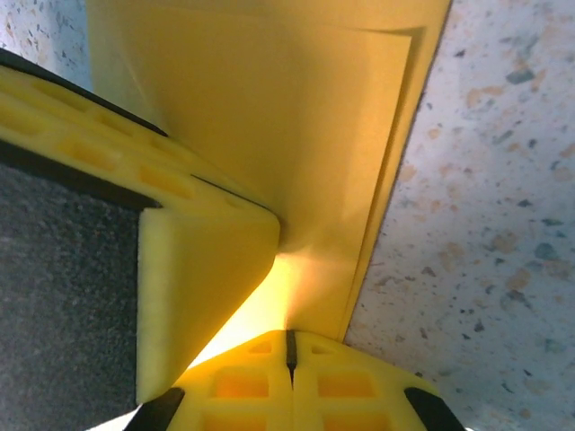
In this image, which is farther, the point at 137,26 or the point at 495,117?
the point at 137,26

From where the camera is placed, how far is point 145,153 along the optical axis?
0.212ft

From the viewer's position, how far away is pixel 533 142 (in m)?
0.05

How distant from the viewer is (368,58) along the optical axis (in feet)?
0.20

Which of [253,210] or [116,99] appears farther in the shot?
[116,99]

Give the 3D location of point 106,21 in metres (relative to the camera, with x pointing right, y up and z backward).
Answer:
(-0.049, 0.054, -0.094)

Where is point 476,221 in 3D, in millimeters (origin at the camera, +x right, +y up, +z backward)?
(33, 0, -61)

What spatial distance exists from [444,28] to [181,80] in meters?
0.06

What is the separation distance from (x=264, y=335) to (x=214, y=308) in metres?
0.03

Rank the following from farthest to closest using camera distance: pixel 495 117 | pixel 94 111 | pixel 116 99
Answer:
1. pixel 116 99
2. pixel 94 111
3. pixel 495 117

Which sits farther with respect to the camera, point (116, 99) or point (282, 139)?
point (116, 99)

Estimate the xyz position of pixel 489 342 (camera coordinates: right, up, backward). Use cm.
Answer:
(3.8, -2.3, -6.6)

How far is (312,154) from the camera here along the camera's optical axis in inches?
2.87

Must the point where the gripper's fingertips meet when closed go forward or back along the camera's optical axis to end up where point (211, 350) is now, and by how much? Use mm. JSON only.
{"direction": "forward", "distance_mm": 21}

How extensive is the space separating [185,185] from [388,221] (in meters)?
0.04

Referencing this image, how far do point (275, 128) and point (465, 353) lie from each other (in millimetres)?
60

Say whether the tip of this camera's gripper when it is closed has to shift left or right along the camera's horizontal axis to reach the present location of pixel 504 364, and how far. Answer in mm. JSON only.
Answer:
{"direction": "right", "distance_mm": 39}

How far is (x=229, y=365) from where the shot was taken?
71 mm

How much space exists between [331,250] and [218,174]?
3.2 cm

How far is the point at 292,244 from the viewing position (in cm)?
8.2

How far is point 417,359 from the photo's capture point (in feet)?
0.25

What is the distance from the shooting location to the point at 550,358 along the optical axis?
61 millimetres

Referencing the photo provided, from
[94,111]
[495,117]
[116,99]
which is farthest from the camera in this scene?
[116,99]

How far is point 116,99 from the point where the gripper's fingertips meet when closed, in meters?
0.09

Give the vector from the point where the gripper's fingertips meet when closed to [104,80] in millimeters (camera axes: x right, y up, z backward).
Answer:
(-55, 75, -9)

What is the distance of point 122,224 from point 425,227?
2.02 inches

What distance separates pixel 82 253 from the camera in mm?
43
